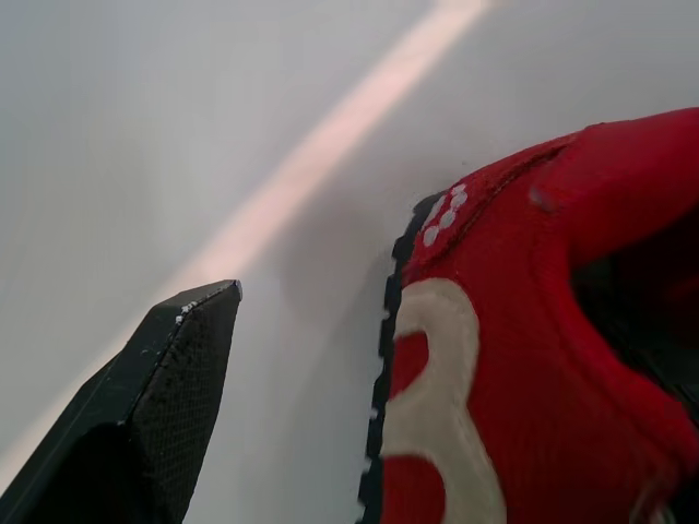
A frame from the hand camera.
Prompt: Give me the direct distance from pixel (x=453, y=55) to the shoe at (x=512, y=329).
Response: I'd say 11.2 cm.

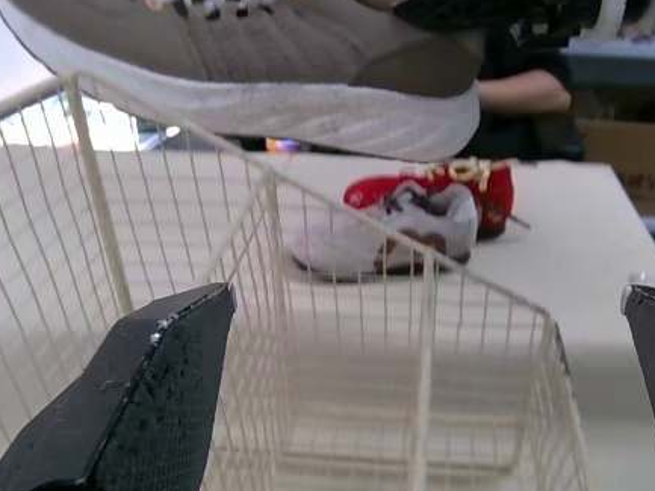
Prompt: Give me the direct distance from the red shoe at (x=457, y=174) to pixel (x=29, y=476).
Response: I'd say 54.7 cm.

